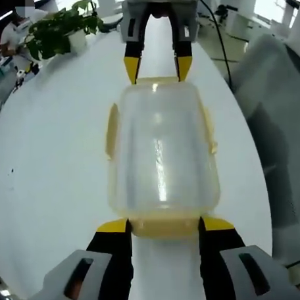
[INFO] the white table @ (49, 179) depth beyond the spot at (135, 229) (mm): 112
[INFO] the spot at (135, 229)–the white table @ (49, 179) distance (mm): 220
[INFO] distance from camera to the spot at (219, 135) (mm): 216
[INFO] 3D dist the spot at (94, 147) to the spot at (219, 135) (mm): 220
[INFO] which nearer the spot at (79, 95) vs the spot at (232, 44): spot at (79, 95)
